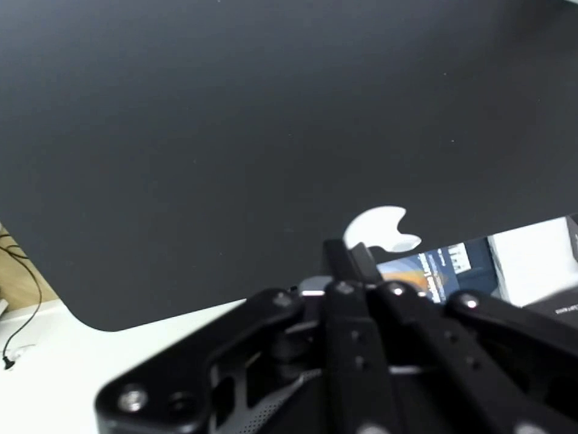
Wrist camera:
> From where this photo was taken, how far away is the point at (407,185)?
about 49.7 cm
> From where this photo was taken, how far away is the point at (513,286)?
about 81.4 cm
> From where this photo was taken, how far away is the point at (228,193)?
about 51.7 cm
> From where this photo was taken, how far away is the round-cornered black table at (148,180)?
about 51.5 cm
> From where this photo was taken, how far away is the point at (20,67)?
about 45.8 cm
